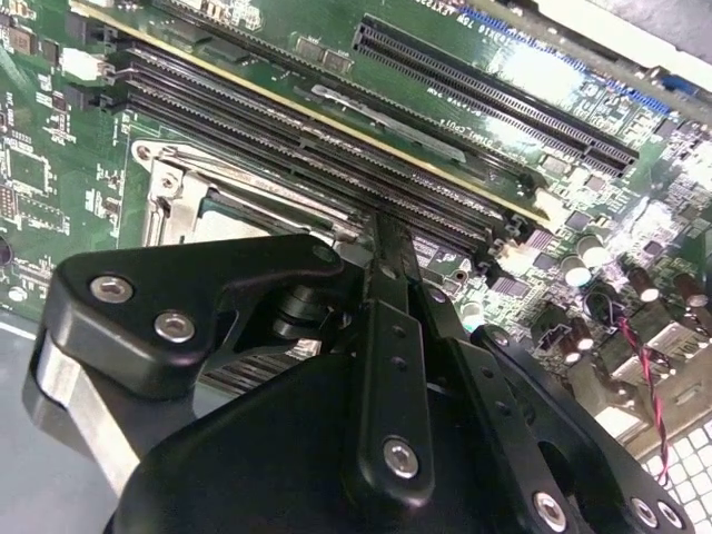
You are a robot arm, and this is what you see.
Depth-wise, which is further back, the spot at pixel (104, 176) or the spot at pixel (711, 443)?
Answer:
The spot at pixel (104, 176)
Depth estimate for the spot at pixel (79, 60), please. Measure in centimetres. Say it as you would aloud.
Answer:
Thirteen centimetres
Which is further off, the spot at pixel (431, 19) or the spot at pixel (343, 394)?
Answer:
The spot at pixel (431, 19)
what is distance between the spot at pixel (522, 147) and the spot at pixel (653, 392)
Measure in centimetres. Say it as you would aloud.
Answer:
Nine centimetres
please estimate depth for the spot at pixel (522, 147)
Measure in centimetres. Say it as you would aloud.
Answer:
Fourteen centimetres
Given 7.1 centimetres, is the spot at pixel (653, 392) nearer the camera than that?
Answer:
No
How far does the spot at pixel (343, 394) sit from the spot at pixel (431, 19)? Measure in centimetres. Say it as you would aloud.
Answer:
Eleven centimetres
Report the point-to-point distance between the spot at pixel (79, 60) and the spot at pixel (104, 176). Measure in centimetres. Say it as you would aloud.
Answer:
Five centimetres
